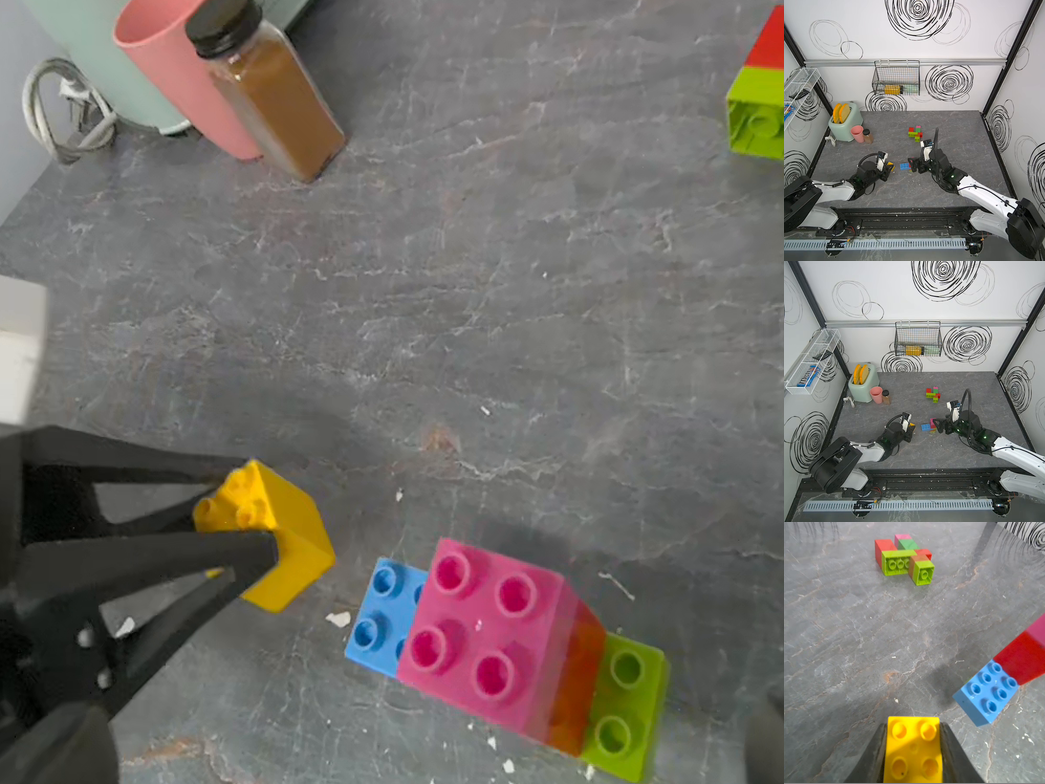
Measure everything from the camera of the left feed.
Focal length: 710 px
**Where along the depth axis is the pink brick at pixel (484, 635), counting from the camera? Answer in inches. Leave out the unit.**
6.2

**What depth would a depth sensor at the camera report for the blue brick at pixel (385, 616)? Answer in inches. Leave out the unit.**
9.2

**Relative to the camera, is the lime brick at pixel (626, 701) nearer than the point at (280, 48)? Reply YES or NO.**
YES

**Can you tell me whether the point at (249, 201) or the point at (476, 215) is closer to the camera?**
point at (476, 215)

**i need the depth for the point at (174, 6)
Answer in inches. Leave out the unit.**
17.7

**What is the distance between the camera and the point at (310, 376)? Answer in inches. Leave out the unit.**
14.8

